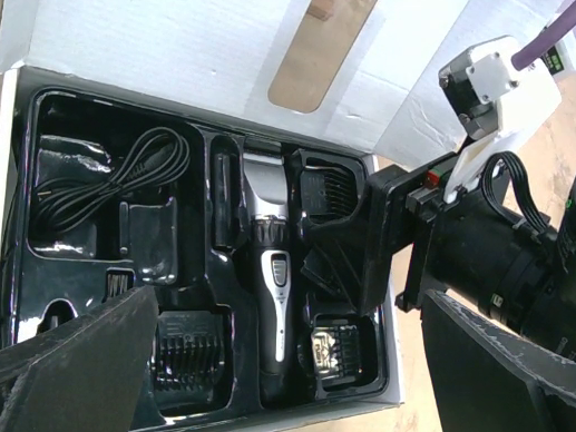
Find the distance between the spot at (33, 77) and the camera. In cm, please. 26.4 cm
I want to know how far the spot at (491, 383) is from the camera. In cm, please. 8.9 cm
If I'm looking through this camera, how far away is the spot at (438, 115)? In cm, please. 36.9 cm
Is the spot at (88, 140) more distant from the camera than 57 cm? no
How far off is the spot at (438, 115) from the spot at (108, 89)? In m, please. 0.238 m
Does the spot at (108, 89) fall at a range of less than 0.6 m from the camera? yes
